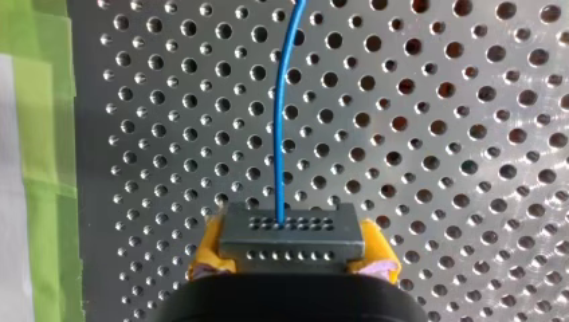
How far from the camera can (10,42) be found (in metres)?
0.244

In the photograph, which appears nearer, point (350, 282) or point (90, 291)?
point (350, 282)

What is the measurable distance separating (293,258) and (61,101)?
8.32 inches

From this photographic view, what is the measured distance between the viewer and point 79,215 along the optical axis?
278 mm

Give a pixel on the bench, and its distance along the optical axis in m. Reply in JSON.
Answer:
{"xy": [471, 134], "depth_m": 0.220}

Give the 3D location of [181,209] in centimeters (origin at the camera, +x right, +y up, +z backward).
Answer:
(-6.8, -2.4, -26.3)

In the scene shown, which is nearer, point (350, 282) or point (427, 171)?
point (350, 282)

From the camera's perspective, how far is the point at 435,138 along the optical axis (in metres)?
0.220

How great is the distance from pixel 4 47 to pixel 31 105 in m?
0.037

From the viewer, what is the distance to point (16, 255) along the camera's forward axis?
30.2cm

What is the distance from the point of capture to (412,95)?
21.5 centimetres

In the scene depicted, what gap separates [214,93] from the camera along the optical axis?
233 millimetres

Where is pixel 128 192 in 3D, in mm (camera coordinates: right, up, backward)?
(-103, -13, -265)

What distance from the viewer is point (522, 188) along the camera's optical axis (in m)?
0.224

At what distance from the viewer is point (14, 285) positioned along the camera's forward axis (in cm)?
31.4

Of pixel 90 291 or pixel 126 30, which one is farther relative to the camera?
pixel 90 291

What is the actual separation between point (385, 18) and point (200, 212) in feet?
0.519

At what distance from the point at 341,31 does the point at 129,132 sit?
0.464ft
